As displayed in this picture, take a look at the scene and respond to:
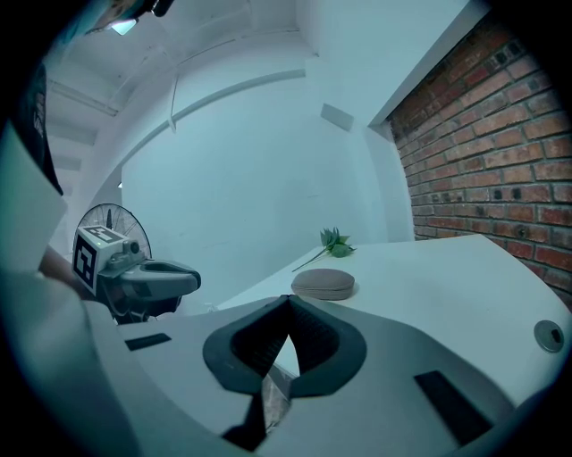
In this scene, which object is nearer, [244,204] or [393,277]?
[393,277]

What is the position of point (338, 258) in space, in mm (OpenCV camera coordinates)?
(210, 127, 535)

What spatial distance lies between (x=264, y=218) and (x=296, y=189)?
27.9 cm

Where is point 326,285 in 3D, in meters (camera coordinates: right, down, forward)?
(0.091, 0.134, 0.295)

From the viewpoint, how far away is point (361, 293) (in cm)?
27.9

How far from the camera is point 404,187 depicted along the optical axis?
0.653 m

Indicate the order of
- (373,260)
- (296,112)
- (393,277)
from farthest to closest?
(296,112)
(373,260)
(393,277)

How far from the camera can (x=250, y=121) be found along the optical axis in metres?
0.823

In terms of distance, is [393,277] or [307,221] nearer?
[393,277]

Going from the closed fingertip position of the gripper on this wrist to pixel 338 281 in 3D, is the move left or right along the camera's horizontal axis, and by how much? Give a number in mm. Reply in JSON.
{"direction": "right", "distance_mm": 123}

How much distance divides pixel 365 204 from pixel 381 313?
30.88 inches

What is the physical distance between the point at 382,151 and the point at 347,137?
26.7 centimetres

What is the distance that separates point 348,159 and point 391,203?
397 mm

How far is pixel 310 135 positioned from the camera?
31.88 inches

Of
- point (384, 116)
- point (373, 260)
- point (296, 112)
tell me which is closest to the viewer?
point (373, 260)

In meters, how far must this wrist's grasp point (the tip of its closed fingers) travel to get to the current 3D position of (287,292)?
0.298

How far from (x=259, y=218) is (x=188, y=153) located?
822 millimetres

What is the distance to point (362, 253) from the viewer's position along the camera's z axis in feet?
1.665

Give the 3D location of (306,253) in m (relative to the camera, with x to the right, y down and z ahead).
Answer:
(0.121, 0.166, 0.874)

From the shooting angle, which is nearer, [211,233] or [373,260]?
[373,260]

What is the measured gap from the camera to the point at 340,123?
2.499 ft

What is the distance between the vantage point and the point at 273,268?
2.940ft

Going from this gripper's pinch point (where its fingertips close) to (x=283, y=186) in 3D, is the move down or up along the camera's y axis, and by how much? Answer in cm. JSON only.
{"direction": "up", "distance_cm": 31.7}

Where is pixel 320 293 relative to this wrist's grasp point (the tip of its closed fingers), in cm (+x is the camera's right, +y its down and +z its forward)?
(8.2, 9.8, 18.2)

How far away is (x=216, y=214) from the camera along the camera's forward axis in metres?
0.891

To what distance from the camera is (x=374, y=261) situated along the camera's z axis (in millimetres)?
414

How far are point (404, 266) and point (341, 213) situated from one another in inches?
22.23
